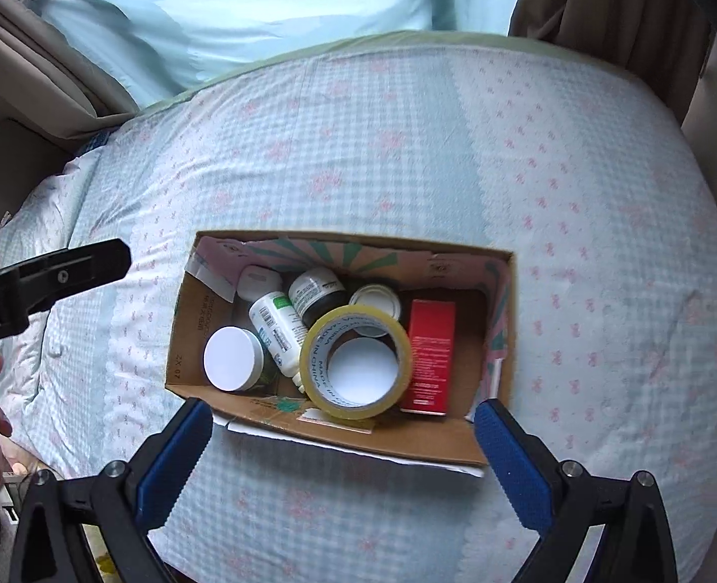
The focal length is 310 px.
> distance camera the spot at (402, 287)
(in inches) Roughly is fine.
Estimated at 13 inches.
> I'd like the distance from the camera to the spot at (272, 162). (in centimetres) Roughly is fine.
Roughly 43 centimetres from the viewpoint.
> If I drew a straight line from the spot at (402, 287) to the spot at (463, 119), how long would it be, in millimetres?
They're about 274 millimetres apart.
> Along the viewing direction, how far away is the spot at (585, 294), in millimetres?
287 millimetres.
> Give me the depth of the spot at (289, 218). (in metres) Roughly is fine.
It's 0.40 metres away.
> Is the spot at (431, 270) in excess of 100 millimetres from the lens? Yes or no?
yes
